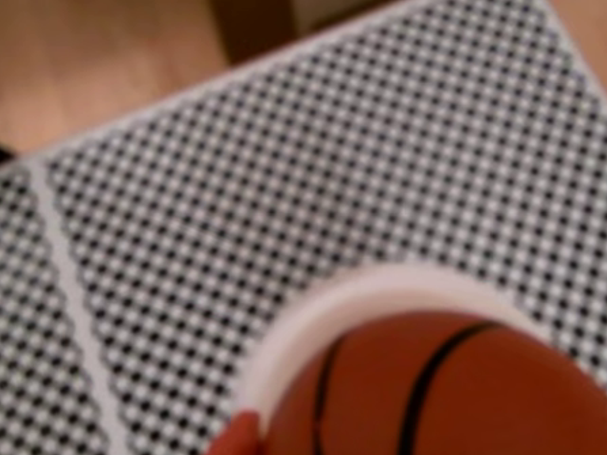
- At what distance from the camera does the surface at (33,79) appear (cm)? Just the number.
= 78.0
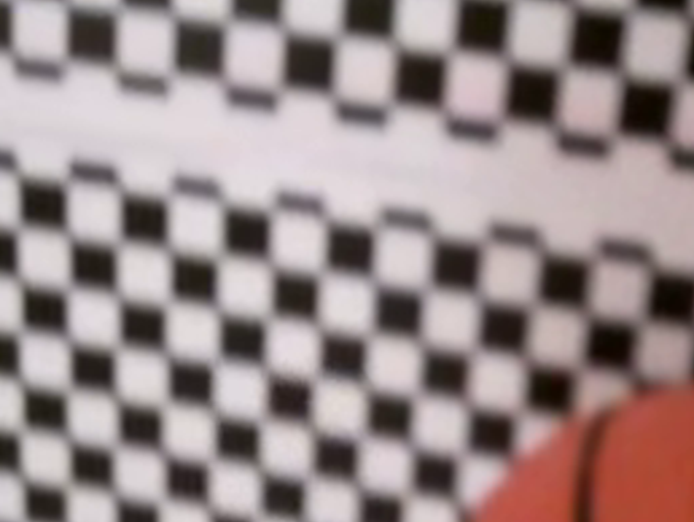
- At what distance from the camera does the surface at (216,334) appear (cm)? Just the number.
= 13.7
